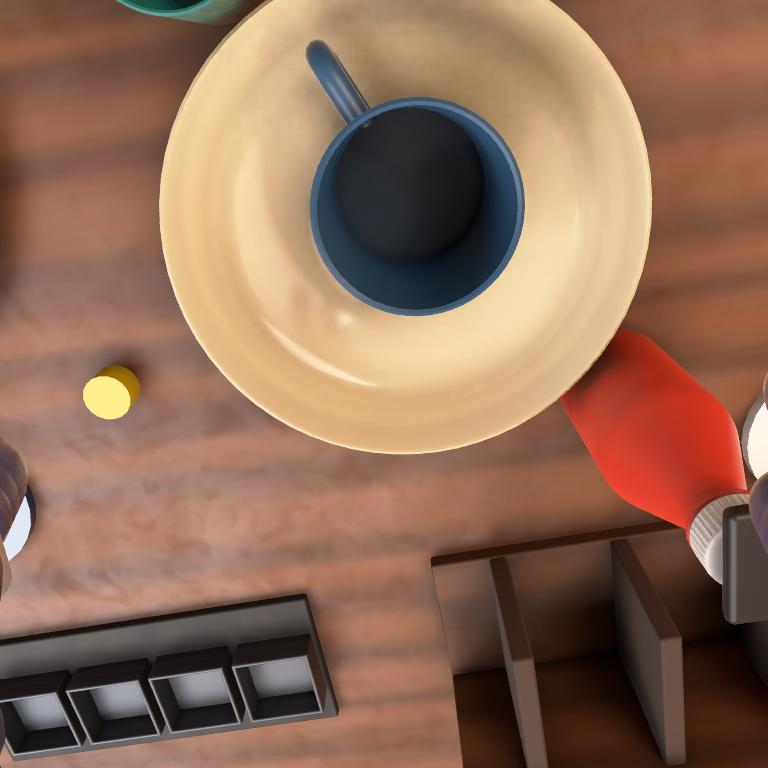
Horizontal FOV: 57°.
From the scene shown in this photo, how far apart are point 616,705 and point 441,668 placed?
0.414 ft

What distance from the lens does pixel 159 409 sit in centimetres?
43.9

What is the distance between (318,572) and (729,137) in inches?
14.49

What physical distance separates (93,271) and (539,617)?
36.7cm

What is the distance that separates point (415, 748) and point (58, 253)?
1.458ft

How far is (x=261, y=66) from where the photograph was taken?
1.104 feet

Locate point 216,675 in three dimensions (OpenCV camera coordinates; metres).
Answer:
(-0.121, 0.211, 0.506)

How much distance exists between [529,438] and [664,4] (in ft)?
0.820

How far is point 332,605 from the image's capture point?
49.7cm

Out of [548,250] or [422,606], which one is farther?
[422,606]

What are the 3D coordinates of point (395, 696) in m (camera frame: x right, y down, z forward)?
(0.009, 0.237, 0.529)

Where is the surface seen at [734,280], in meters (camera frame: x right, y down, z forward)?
(0.204, -0.060, 0.408)

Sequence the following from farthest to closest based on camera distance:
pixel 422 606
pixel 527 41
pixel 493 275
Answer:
pixel 422 606
pixel 527 41
pixel 493 275

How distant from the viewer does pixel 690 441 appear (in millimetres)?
305

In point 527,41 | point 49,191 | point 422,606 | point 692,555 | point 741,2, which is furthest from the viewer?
point 422,606

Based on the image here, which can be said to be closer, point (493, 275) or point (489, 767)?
point (493, 275)

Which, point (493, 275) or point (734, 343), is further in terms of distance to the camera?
point (734, 343)

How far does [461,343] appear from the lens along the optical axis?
40.7 cm

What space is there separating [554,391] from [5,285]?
32.1 centimetres

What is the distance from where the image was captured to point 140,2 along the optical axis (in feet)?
0.932

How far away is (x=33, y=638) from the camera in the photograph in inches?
19.74

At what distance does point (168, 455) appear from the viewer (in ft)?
1.482

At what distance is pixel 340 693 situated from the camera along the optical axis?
52.8cm
